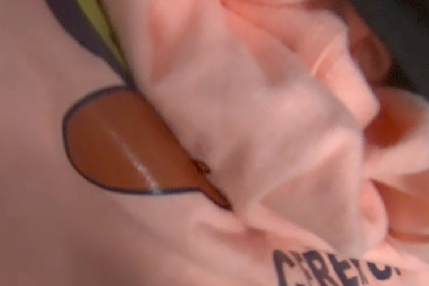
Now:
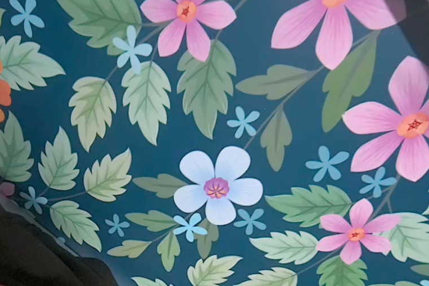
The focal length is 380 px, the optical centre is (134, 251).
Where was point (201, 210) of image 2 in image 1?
out of view
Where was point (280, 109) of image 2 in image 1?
out of view
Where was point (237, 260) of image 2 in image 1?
out of view
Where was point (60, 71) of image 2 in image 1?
out of view
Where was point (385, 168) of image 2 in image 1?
out of view
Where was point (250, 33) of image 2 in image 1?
out of view
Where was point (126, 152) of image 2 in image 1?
out of view
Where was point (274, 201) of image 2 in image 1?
out of view
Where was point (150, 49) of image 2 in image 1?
out of view
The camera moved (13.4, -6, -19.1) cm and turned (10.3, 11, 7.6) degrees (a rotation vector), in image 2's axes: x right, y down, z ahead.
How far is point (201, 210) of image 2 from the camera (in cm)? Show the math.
Match in image 1: out of view, so can't triangulate
Depth ≈ 41.0 cm
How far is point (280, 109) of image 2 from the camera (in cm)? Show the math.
Match in image 1: out of view, so can't triangulate
Depth ≈ 32.6 cm
